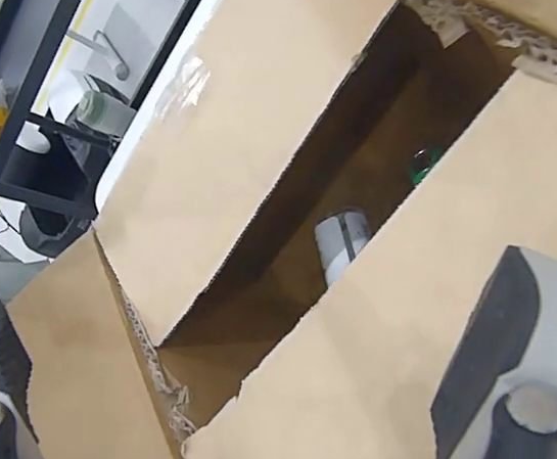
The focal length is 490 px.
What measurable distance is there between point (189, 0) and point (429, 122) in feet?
3.100

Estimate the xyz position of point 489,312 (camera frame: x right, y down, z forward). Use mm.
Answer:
(39, 17, 94)

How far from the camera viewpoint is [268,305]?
1.309 feet

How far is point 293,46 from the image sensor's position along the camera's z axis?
0.788ft

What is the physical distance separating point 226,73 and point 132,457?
0.676ft

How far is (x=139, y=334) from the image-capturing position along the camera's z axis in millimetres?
288

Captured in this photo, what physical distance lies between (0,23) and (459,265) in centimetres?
98.2

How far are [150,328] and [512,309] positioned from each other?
0.739 feet

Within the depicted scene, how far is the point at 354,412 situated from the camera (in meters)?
0.171

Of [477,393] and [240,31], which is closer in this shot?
[477,393]

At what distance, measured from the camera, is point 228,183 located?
0.815 ft

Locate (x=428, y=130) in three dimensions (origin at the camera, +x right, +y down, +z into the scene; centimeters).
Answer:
(10.7, -6.7, 36.7)

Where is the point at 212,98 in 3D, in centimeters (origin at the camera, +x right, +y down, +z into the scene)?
(-3.9, -6.8, 27.4)

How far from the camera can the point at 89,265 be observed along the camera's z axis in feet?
1.070

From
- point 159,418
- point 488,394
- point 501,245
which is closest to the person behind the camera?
point 488,394

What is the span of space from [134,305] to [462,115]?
25.5 centimetres

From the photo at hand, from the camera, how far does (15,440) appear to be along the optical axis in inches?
3.05

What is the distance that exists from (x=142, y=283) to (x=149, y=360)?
4.3 cm

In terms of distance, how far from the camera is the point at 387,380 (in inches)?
6.51

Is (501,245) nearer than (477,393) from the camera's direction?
No

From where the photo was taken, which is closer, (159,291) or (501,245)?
(501,245)

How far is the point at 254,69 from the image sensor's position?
25.6cm

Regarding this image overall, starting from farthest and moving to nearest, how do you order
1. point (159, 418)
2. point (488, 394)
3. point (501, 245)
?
point (159, 418) → point (501, 245) → point (488, 394)
